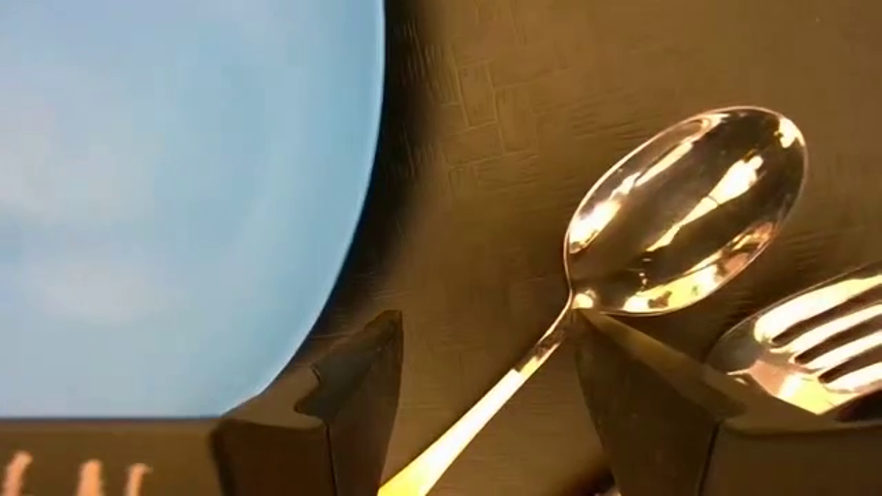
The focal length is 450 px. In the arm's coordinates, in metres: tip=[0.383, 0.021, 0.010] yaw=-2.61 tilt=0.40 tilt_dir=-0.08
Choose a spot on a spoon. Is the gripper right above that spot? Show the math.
Spoon: pixel (659, 241)
Where the gripper would land: (496, 319)
Offset right in the picture ≈ 0.037 m
Offset up in the picture ≈ 0.023 m
Picture right, in the arm's axes = (cos(yaw), sin(yaw)) = (cos(-2.61), sin(-2.61)) = (-0.862, -0.507)
Picture up, in the arm's axes = (-sin(yaw), cos(yaw)) = (0.507, -0.862)
Move = offset right * picture right + offset up * picture up = 0.037 * (-0.862, -0.507) + 0.023 * (0.507, -0.862) = (-0.020, -0.039) m
New position = tip + move = (0.383, 0.021) + (-0.020, -0.039) = (0.363, -0.018) m
Length of the move = sqrt((-0.020)^2 + (-0.039)^2) = 0.044 m
Lined up (within 0.02 m)? 0.044 >= 0.02, so no
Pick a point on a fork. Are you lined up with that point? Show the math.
Fork: pixel (813, 338)
Where the gripper would land: (496, 319)
Offset right in the picture ≈ 0.068 m
Offset up in the picture ≈ 0.004 m
Picture right, in the arm's axes = (cos(yaw), sin(yaw)) = (cos(-2.61), sin(-2.61)) = (-0.862, -0.507)
Picture up, in the arm's axes = (-sin(yaw), cos(yaw)) = (0.507, -0.862)
Move = offset right * picture right + offset up * picture up = 0.068 * (-0.862, -0.507) + 0.004 * (0.507, -0.862) = (-0.057, -0.038) m
New position = tip + move = (0.383, 0.021) + (-0.057, -0.038) = (0.326, -0.017) m
Length of the move = sqrt((-0.057)^2 + (-0.038)^2) = 0.069 m
Lined up (within 0.02 m)? 0.069 >= 0.02, so no
